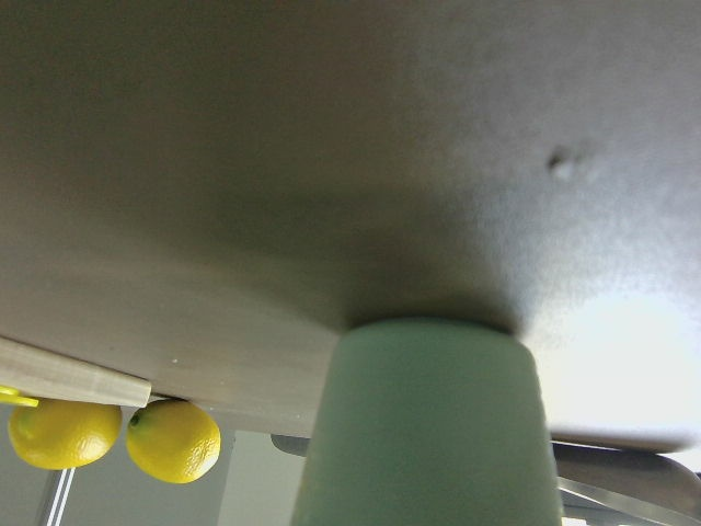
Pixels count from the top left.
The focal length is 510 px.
Work out which of pixel [655, 373] and pixel [565, 272] is closer to the camera.
Answer:
pixel [565, 272]
In this picture, how far from the camera is pixel [623, 182]? A rough figure will do.
Answer:
roughly 66 millimeters
How long would a straight line from pixel [619, 236] to pixel [383, 389] be? A rough figure will do.
Answer:
roughly 62 millimeters
Give me the range from the camera to pixel [619, 236]. A rough figure will do.
Answer:
roughly 79 millimeters
Give me the depth of pixel [38, 130]. A rough figure will do.
Answer:
roughly 71 millimeters
